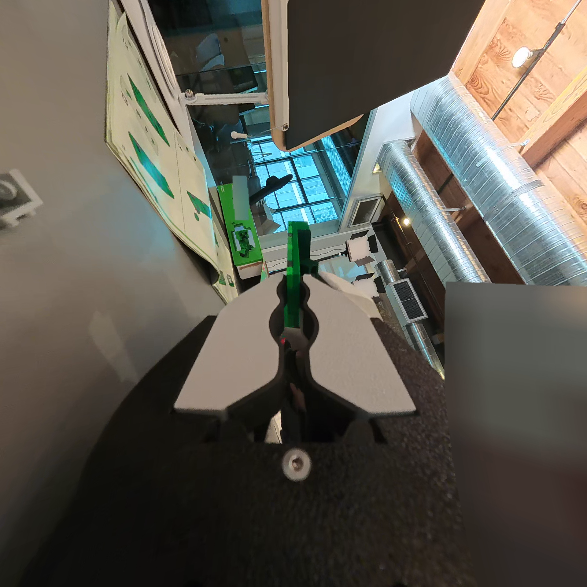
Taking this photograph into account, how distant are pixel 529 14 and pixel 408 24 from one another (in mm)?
3137

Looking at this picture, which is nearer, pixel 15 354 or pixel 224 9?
pixel 15 354

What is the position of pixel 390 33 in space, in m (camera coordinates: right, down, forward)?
(0.160, -0.428, 0.405)

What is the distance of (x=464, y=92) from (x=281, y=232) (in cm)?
321.5

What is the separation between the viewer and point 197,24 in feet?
9.319

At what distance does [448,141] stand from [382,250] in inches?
95.82

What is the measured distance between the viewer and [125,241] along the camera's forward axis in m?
0.132

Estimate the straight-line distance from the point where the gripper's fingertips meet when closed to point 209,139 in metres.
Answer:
3.915

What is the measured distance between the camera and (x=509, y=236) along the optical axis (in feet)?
6.838

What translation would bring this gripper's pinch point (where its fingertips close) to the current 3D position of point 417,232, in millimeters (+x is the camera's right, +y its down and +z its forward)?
(1567, -766, 2969)

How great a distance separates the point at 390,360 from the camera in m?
0.078

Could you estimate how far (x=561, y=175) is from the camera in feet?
7.088

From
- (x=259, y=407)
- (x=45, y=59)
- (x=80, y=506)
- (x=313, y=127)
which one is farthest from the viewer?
(x=313, y=127)

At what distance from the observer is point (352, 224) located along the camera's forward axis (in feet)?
15.563

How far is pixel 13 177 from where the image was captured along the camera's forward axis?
6.7cm

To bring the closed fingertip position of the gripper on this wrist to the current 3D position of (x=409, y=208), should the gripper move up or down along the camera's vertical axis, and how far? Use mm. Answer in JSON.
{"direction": "up", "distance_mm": 1078}

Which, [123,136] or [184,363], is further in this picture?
[123,136]

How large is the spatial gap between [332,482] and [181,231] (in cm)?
23.0

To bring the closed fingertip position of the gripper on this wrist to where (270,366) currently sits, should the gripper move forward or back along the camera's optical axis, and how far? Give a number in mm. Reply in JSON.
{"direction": "back", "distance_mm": 69}

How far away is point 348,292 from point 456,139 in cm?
304.2

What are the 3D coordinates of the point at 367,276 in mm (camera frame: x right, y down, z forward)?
(754, -173, 2505)

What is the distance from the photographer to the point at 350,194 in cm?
396.8

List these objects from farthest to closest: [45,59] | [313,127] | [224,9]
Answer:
[224,9] → [313,127] → [45,59]

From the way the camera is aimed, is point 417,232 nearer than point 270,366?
No

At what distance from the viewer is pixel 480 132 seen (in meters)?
2.157

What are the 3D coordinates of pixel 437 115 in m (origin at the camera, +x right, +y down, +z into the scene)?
(1.453, -1.795, 2.482)

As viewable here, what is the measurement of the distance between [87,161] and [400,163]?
370.4cm
